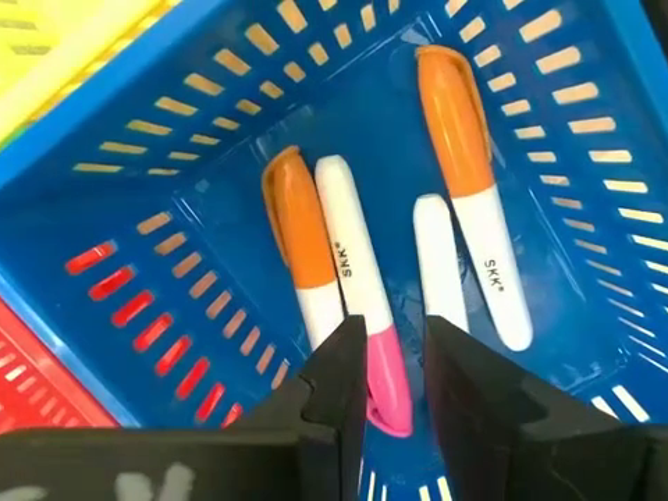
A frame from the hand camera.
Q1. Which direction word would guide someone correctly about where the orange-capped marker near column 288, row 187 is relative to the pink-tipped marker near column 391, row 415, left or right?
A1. Left.

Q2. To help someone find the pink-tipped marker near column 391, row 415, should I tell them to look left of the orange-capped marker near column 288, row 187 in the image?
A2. No.

